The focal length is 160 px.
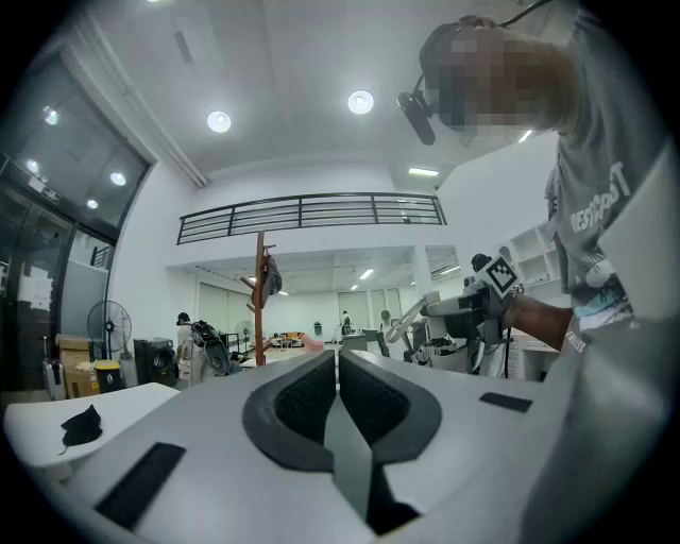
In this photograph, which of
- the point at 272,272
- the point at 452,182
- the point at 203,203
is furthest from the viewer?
the point at 203,203

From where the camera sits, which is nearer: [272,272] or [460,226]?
[272,272]

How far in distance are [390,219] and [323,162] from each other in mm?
2284

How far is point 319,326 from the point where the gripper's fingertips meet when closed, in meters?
7.171

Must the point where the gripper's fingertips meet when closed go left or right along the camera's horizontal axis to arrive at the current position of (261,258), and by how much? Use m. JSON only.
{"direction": "left", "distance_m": 0.372}

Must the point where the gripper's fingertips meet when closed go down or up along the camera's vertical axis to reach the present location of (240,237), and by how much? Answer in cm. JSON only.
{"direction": "up", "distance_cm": 70.1}

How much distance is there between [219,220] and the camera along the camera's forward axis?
9.742ft

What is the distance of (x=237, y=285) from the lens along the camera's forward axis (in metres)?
5.695

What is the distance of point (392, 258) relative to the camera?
156.85 inches

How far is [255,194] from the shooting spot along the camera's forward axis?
10.574 feet

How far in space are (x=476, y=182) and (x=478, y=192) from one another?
19.7 cm

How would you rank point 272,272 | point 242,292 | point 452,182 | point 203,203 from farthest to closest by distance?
1. point 242,292
2. point 203,203
3. point 452,182
4. point 272,272

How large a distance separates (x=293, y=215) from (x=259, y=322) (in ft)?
9.126

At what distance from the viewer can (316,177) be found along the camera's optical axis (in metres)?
3.413

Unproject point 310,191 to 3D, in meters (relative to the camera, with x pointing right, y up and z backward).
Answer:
(-0.590, 1.771, -3.295)

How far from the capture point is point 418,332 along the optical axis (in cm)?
203.8

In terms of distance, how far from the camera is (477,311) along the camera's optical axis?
0.777ft

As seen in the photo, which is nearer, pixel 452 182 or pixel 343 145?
pixel 452 182

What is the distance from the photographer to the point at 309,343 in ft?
16.472

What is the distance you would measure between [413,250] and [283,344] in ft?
21.321

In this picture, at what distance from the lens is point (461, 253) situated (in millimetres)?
2723

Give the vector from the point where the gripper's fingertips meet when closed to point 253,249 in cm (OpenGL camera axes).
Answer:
(-151.5, 46.1, -255.7)

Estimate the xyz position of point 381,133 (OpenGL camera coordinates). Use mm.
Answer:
(1054, 3295, -3030)

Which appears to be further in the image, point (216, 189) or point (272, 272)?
point (216, 189)

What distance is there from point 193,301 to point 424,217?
6.069 m

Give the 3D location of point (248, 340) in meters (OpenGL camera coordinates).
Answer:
(-3.560, -2.743, -5.621)

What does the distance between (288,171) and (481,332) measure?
435.9 centimetres
